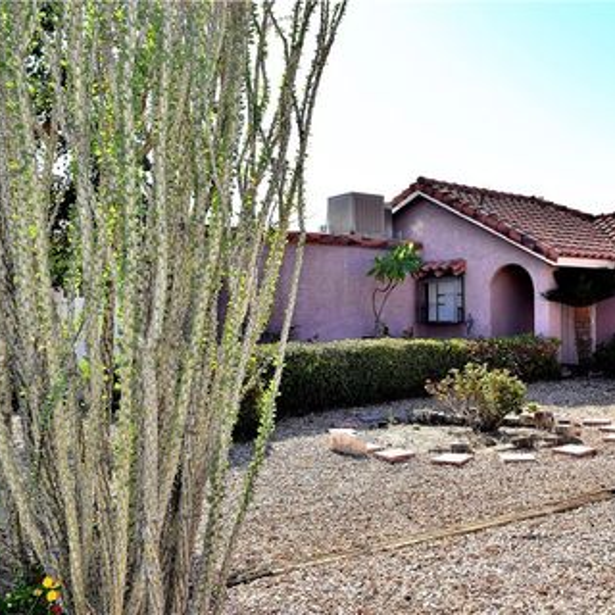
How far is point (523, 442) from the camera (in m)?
8.32
